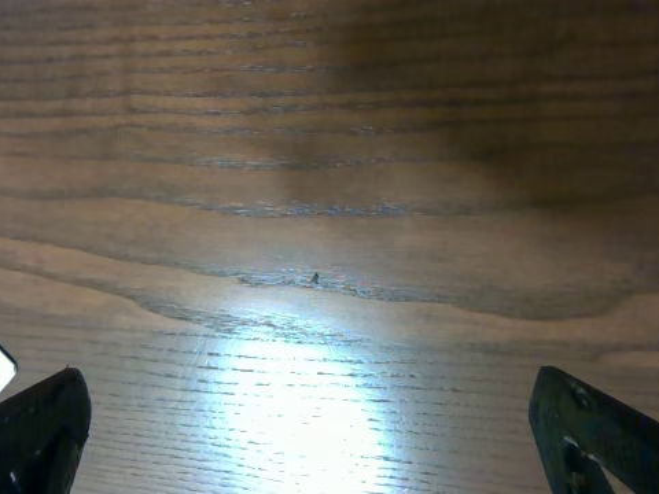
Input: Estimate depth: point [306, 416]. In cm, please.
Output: 17.1
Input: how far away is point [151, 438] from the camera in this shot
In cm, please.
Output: 18.4
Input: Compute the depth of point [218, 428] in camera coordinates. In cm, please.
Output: 17.8
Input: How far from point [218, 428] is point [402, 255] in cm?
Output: 10.2
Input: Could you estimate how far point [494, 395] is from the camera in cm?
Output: 15.9
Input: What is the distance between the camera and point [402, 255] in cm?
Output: 15.5
